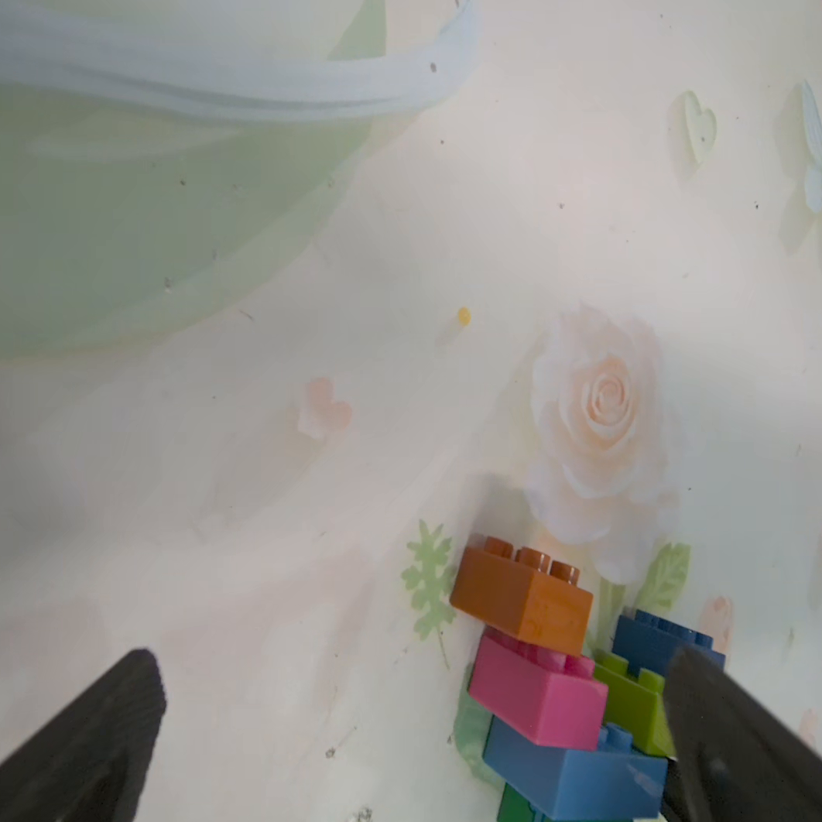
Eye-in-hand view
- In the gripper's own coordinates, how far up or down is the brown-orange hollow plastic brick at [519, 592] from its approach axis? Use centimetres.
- It's 4 centimetres down.
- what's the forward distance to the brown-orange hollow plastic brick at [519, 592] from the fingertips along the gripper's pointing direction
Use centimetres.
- Approx. 5 centimetres.
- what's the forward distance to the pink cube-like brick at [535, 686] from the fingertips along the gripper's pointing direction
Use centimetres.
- Approx. 4 centimetres.
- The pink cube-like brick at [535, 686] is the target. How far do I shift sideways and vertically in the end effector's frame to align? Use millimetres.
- The gripper should go 37 millimetres to the right and 65 millimetres down.
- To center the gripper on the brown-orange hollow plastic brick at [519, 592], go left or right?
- Right for the brown-orange hollow plastic brick at [519, 592].
